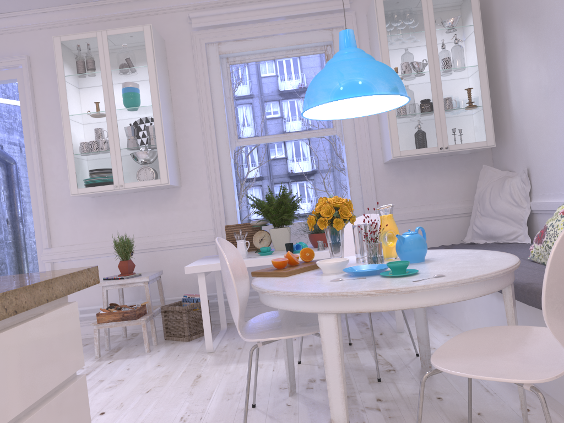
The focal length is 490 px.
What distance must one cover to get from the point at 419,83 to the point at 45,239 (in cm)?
348

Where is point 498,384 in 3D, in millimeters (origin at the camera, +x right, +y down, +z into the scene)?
(1016, 812, 2296)

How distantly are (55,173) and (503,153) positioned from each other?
152 inches

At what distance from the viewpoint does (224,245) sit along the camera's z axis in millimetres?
2175

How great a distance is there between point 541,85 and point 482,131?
0.62 metres

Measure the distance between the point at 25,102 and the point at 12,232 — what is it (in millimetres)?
1499

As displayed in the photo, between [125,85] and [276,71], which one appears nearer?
[125,85]

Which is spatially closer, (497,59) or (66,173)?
(497,59)

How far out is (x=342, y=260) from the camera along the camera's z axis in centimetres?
221

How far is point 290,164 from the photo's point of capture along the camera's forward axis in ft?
25.1

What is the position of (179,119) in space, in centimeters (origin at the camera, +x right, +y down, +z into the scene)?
(-91, -82, 434)

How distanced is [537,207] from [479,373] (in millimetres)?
2639

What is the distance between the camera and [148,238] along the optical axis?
14.3ft

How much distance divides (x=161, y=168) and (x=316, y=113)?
1.69m

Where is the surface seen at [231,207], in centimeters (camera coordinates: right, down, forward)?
(-45, -3, 436)

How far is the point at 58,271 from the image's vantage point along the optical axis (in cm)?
118

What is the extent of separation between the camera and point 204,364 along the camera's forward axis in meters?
3.14

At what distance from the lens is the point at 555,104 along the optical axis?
10.4 feet

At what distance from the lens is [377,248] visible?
2.16m

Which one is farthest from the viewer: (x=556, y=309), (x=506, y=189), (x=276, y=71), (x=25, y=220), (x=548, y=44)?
(x=25, y=220)

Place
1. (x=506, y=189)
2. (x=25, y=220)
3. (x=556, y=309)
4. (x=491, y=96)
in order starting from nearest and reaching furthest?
(x=556, y=309) < (x=506, y=189) < (x=491, y=96) < (x=25, y=220)

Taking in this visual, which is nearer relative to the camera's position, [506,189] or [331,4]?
[506,189]

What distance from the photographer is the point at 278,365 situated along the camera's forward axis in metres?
2.93
